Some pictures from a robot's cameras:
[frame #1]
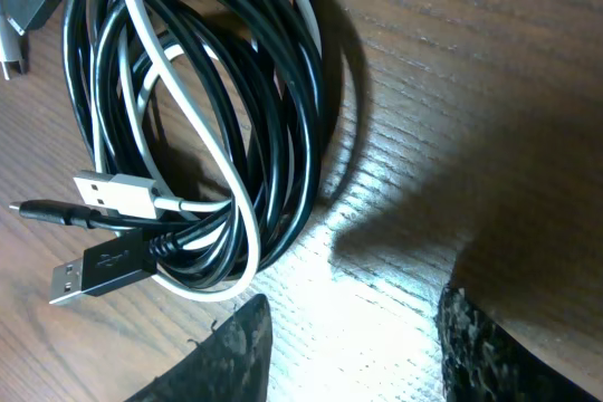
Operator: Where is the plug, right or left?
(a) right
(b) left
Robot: (b)
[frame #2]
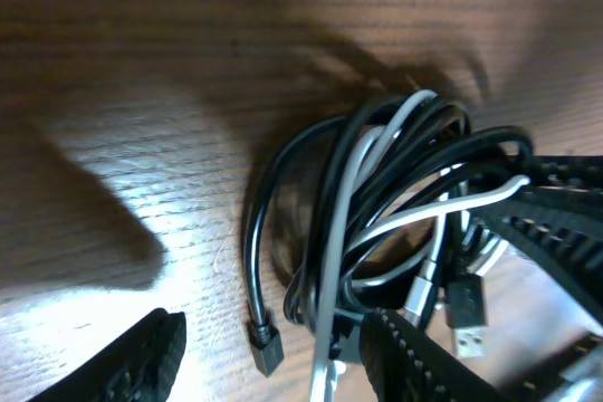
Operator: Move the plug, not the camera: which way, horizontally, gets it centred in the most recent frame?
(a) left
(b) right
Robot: (a)
